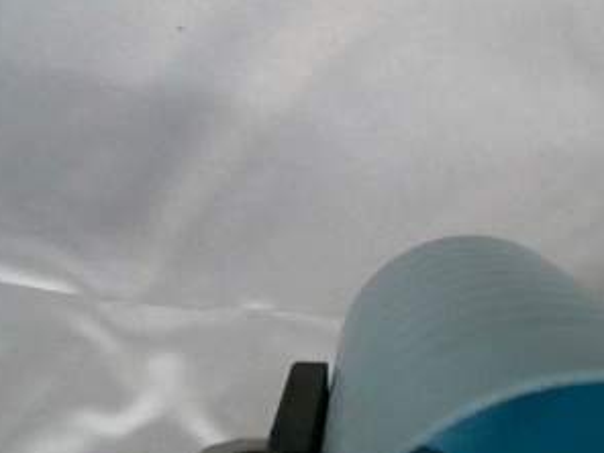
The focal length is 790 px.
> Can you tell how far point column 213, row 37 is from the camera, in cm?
31.0 cm.
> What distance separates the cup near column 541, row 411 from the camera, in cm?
19.6 cm.
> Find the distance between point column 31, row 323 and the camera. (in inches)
14.4 in.
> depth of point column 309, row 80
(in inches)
12.3 in.
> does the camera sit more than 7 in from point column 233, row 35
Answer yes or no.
Yes.
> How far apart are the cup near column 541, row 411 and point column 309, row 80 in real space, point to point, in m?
0.166 m.
